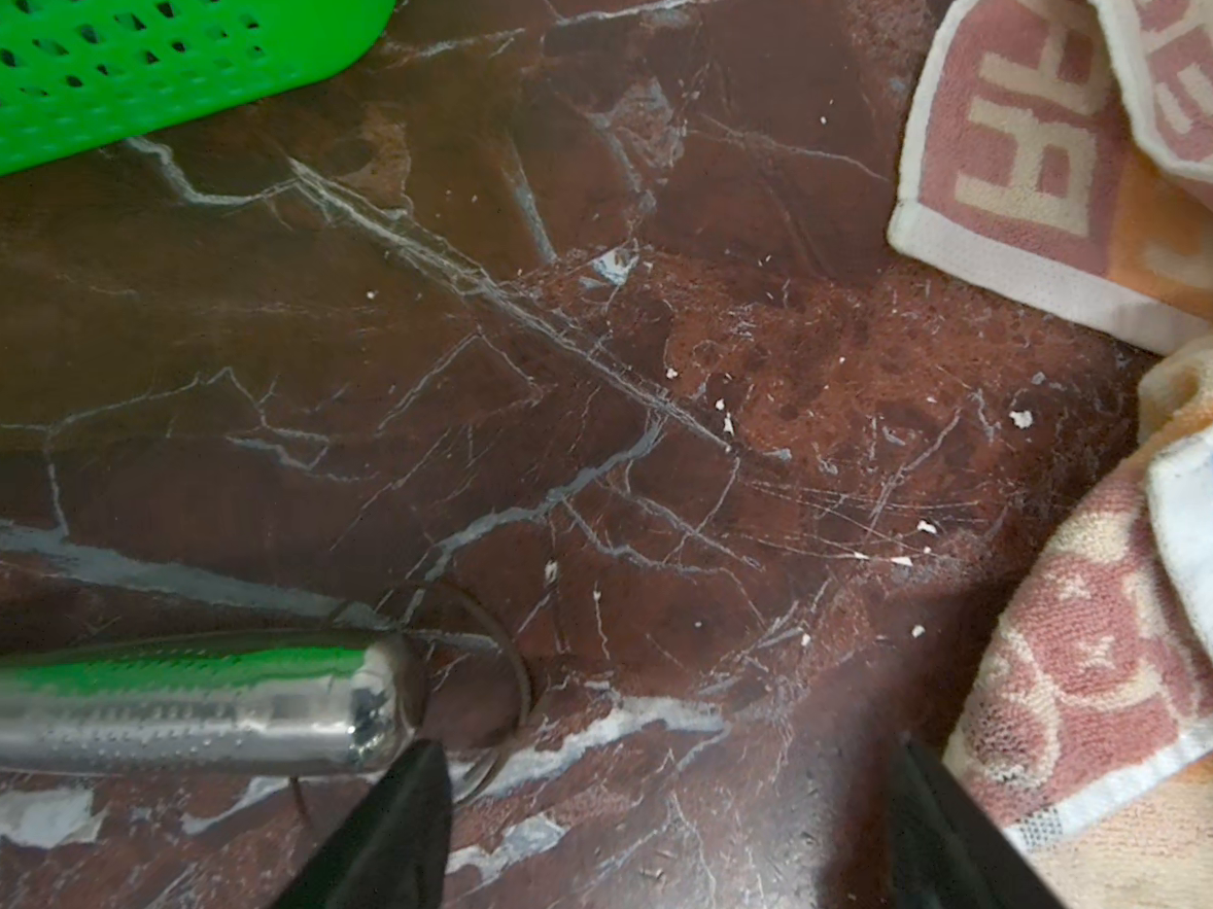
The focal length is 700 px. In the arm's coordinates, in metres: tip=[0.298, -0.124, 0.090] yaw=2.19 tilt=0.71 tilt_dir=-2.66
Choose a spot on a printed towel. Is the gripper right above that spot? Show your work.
Printed towel: pixel (1123, 167)
Spot straight below the gripper: (627, 686)
Offset right in the picture ≈ 0.155 m
Offset up in the picture ≈ 0.140 m
Picture right, in the arm's axes = (cos(yaw), sin(yaw)) = (cos(2.19), sin(2.19)) = (-0.580, 0.814)
Picture up, in the arm's axes = (-sin(yaw), cos(yaw)) = (-0.814, -0.580)
Move = offset right × picture right + offset up × picture up = 0.155 × (-0.580, 0.814) + 0.140 × (-0.814, -0.580) = (-0.204, 0.045) m
Target = tip + move = (0.298, -0.124) + (-0.204, 0.045) = (0.094, -0.079) m
Distance to move = √((-0.204)² + 0.045²) = 0.209 m
Lined up (within 0.02 m)? 0.209 ≥ 0.02, so no
